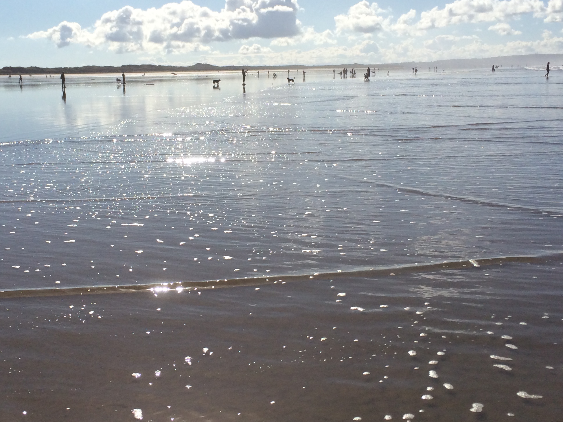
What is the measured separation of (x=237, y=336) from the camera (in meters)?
5.71

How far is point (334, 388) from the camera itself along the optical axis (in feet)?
15.8

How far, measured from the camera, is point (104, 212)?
10779 millimetres

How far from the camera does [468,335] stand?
578cm

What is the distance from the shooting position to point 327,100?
48766 mm

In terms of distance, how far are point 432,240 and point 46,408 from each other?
6.23m

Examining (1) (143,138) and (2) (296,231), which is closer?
(2) (296,231)

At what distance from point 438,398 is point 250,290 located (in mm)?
2791

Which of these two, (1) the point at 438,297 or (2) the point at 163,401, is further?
(1) the point at 438,297

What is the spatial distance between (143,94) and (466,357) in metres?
65.7

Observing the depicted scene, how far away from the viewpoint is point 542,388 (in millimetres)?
4905

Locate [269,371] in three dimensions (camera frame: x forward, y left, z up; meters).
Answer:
(5.06, 0.12, -1.44)

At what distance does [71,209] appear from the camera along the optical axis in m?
11.0

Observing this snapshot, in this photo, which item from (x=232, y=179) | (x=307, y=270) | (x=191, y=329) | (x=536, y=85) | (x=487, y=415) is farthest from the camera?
(x=536, y=85)

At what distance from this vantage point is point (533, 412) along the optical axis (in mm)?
4574

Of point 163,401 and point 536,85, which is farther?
point 536,85

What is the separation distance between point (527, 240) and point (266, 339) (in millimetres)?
5111

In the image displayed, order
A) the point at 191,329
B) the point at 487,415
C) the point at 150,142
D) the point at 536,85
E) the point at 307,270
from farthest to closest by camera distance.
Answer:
the point at 536,85, the point at 150,142, the point at 307,270, the point at 191,329, the point at 487,415

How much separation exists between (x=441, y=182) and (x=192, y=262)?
25.0ft

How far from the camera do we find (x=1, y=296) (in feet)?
21.8

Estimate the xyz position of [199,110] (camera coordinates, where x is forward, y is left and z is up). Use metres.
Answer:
(39.97, 6.06, 7.41)

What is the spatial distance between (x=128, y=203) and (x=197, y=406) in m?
7.68

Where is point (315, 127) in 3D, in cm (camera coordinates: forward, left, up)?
(2683, -160, 405)
